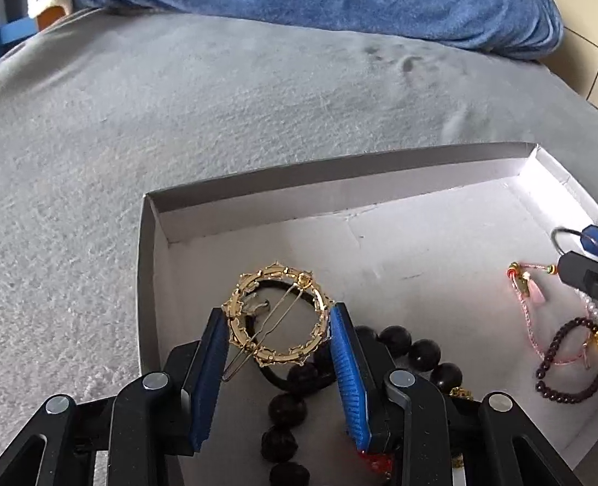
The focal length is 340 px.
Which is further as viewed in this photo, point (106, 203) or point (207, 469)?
point (106, 203)

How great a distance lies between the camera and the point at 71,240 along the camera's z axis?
16.1 centimetres

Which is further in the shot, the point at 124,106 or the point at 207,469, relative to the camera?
the point at 124,106

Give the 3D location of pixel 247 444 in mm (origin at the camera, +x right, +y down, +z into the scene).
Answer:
(-18, 76, 109)

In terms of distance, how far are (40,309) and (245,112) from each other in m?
0.222

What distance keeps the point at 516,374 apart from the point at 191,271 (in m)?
0.173

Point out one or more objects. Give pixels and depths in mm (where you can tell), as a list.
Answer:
- black bead bracelet (314,452)
- grey bedspread (62,179): 195 mm
- round gold hair clip (275,316): 148 mm
- shallow white box (390,195): 203 mm

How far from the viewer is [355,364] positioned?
3.36 inches

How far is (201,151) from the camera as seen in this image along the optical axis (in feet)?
0.755

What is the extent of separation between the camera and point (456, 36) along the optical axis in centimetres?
62.4

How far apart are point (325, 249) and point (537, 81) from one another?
78.0 cm

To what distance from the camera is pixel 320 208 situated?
0.188 metres

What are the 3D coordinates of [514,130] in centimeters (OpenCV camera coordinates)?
(27.0, -13.6, 33.9)

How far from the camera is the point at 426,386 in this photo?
0.239 feet

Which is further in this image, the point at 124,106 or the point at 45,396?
the point at 124,106

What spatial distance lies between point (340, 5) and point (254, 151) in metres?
0.592

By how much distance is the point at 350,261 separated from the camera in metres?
0.174

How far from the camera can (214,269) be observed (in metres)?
0.160
